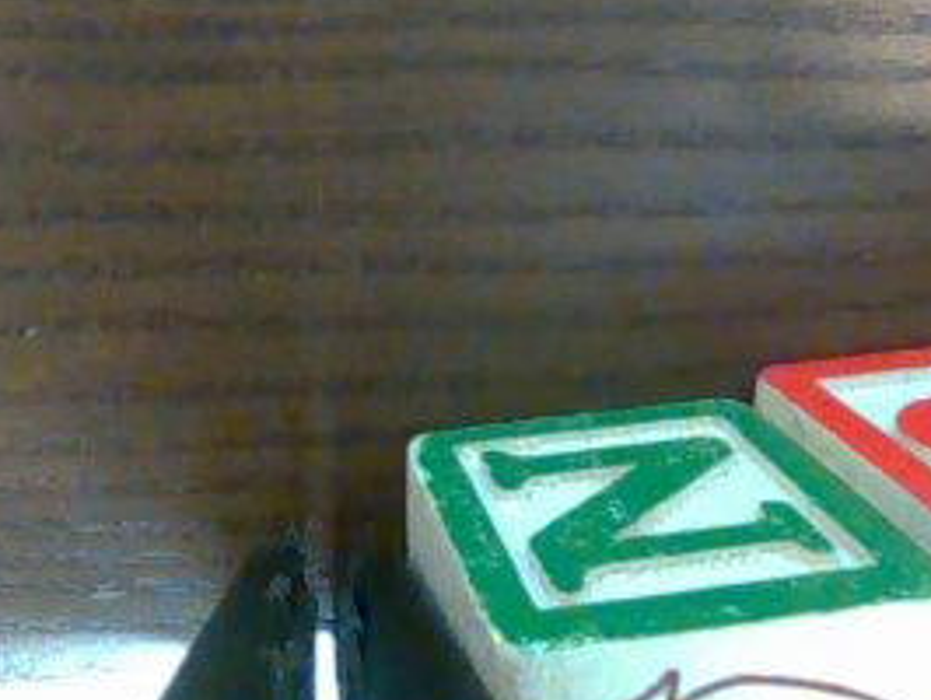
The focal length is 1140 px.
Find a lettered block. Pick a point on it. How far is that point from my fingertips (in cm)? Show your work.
Where the fingertips would meet: pixel (318, 604), depth ≈ 9.5 cm
Lettered block: pixel (677, 586), depth ≈ 7.3 cm
Forward = object depth − fingertip depth = 7.3 − 9.5 = -2.2 cm
Right of the fingertips ≈ 2.3 cm
Down from the fingertips ≈ -0.9 cm
Distance = √(forward² + right² + down²) = √((-2.2)² + 2.3² + (-0.9)²) = 3.3 cm
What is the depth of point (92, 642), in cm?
9.5
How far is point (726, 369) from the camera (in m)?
0.096
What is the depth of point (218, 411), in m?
0.091
